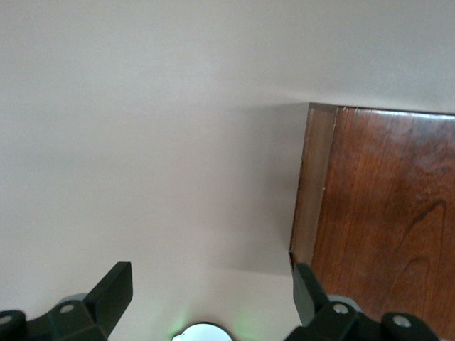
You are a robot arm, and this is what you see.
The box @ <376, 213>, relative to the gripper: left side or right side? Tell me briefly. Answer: Going by the photo, right.
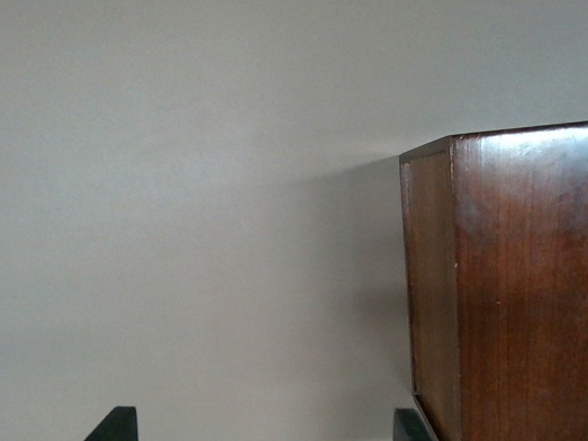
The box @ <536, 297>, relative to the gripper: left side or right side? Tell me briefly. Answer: Going by the photo, right.
